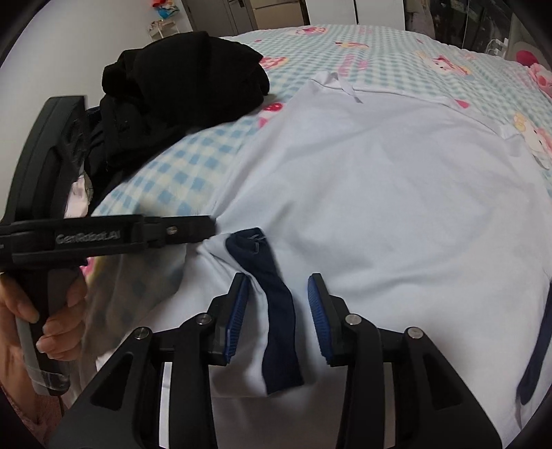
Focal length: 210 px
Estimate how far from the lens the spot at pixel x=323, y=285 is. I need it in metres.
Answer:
About 0.10 m.
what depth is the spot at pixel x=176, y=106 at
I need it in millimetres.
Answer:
About 238 mm.
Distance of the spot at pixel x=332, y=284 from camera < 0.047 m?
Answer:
No.
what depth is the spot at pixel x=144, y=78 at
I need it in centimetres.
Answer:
About 20 cm.
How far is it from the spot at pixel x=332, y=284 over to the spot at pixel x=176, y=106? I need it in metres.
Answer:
About 0.29 m.
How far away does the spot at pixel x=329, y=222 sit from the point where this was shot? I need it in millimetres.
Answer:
About 128 mm.
